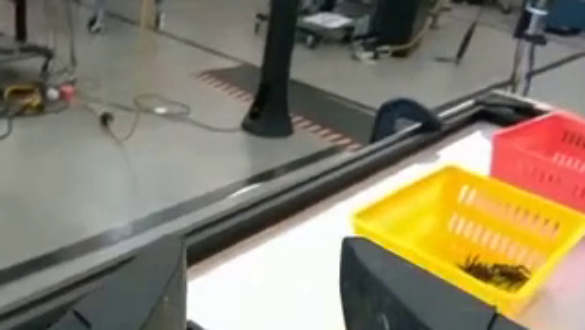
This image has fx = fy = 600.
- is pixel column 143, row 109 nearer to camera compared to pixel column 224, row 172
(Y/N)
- N.
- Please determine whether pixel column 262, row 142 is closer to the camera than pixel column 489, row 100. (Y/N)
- N.
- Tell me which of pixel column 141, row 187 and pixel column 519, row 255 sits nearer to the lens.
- Pixel column 519, row 255.
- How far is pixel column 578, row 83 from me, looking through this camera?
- 420 cm.
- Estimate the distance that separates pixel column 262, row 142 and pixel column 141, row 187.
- 75 cm.
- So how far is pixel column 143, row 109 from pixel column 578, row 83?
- 290 cm.
